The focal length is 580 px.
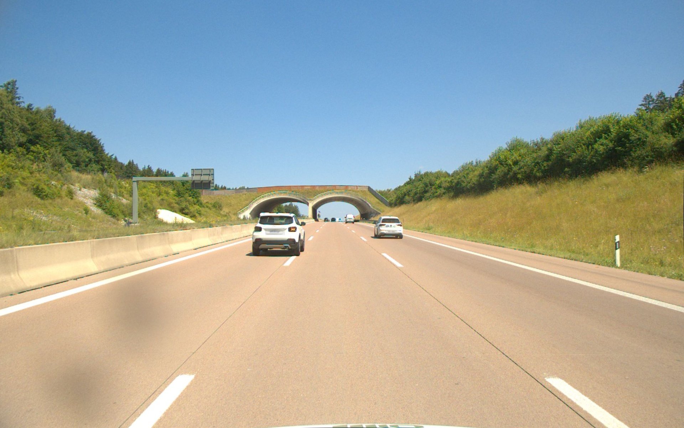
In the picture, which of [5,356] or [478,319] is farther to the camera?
[478,319]

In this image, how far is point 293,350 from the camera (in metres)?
6.53

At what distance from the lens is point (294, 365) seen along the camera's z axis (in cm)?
590

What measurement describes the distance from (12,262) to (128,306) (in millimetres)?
3266

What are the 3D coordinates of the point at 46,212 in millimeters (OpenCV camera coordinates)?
(-34685, 240, 66283)

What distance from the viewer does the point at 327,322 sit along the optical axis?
27.3ft

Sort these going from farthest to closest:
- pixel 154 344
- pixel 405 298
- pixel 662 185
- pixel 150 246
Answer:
pixel 662 185 > pixel 150 246 > pixel 405 298 > pixel 154 344

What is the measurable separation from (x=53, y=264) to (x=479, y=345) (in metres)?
9.90

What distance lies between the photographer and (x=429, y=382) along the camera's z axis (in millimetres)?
5349

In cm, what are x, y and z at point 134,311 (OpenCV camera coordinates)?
(-335, 151, 907)

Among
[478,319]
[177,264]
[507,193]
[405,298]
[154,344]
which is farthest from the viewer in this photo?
[507,193]

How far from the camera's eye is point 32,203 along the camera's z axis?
6540 cm

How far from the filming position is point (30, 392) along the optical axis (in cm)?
500

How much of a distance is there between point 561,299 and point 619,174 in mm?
31219

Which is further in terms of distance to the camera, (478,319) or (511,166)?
(511,166)

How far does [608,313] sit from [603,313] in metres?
0.07

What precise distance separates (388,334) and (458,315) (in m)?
1.87

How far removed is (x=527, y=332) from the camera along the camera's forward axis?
7643 millimetres

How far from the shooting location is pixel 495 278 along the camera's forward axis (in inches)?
561

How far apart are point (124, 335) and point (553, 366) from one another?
516 cm

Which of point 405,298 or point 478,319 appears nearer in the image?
point 478,319

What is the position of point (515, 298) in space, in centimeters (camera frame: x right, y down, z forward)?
(316, 158, 1083)

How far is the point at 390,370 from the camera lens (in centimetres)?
572
